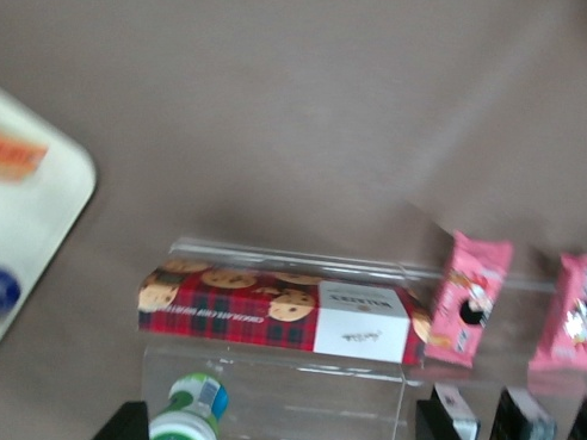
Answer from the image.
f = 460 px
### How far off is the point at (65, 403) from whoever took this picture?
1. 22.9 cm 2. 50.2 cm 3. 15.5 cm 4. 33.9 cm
2

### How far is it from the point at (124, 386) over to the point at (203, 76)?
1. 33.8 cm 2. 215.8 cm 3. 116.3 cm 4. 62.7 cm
1

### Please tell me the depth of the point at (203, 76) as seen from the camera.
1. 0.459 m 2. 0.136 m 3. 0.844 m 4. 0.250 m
1

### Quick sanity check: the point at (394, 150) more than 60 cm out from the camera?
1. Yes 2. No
2

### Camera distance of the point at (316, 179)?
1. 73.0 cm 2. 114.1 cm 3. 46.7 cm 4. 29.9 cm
3

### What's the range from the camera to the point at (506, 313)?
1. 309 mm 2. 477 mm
2

